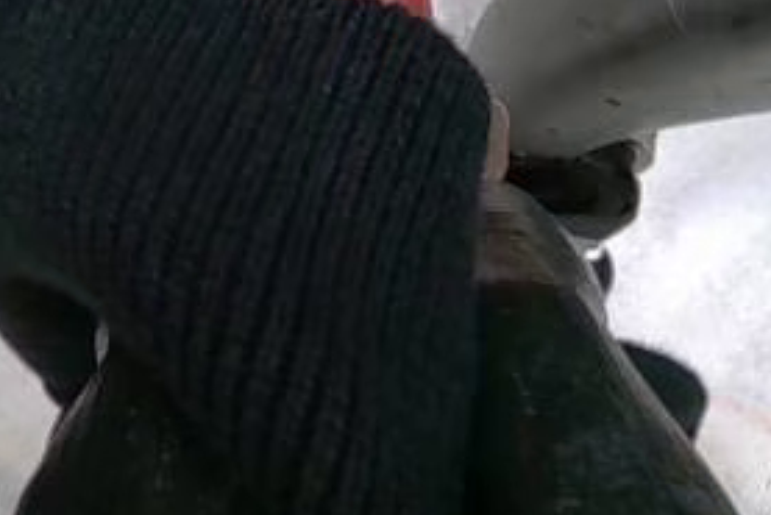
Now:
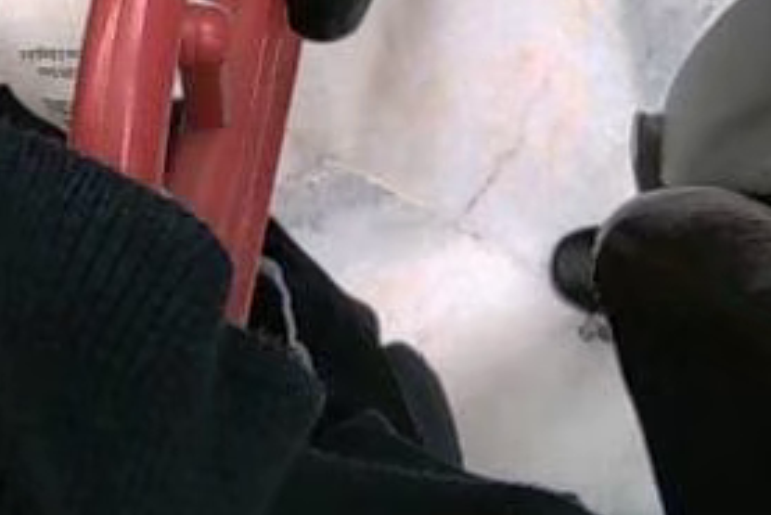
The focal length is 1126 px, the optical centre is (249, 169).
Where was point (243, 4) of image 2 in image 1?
moved
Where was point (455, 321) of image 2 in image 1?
hidden
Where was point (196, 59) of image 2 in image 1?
moved
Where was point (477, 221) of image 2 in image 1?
hidden
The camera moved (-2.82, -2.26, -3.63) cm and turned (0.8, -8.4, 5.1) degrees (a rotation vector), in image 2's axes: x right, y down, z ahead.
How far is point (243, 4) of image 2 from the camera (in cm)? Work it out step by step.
Match in image 1: it moved, so can't triangulate
Depth ~ 15.9 cm
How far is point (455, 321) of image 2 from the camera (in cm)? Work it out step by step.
Match in image 1: hidden, so can't triangulate
Depth ~ 84.2 cm
